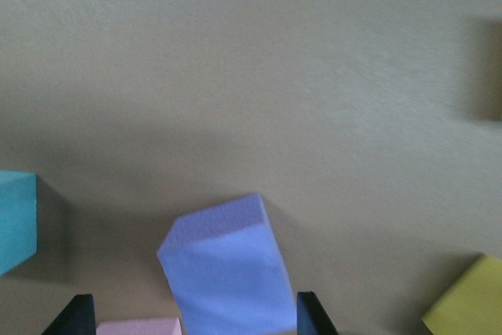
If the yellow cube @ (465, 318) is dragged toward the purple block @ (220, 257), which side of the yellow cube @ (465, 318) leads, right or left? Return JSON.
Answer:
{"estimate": "left"}
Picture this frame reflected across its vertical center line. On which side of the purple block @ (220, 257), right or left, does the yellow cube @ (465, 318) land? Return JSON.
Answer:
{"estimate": "left"}
